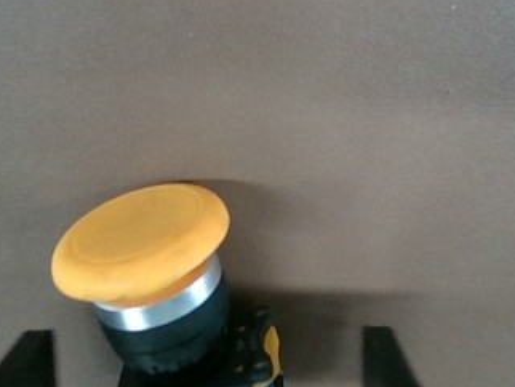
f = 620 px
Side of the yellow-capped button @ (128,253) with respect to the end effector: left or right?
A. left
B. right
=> A
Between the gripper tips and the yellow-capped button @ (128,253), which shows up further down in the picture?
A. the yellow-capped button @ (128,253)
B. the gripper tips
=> B
